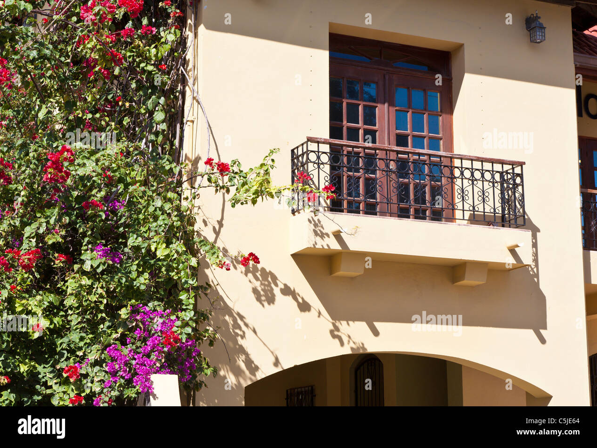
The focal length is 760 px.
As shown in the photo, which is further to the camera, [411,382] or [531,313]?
[411,382]

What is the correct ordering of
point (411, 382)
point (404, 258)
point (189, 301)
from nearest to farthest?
1. point (189, 301)
2. point (404, 258)
3. point (411, 382)

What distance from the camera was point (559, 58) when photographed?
9374 mm

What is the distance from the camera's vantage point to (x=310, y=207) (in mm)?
7516

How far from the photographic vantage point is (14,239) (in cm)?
673

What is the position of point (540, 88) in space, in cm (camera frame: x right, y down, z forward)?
(294, -164, 923)

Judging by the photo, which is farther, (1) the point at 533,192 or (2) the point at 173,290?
(1) the point at 533,192

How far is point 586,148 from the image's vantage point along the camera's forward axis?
35.8 feet

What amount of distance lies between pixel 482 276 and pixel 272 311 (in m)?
2.38

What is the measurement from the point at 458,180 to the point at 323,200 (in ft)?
5.77

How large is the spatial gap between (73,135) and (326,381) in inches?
234

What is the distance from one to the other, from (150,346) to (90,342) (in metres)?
0.55

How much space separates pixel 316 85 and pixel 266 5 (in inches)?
39.5

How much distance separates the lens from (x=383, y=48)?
8.95 metres

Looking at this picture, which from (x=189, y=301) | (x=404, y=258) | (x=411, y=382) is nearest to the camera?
(x=189, y=301)

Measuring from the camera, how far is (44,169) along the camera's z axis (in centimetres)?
643

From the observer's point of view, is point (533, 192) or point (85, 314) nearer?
point (85, 314)

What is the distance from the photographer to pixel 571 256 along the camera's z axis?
891 centimetres

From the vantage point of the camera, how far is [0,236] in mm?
6677

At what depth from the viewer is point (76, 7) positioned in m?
7.93

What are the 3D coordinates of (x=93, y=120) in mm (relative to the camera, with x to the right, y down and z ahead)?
(-2056, -1042, 7633)

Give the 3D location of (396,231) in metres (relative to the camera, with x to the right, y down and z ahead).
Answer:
(1.00, 0.07, 7.78)

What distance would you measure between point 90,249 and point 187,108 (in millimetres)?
2099
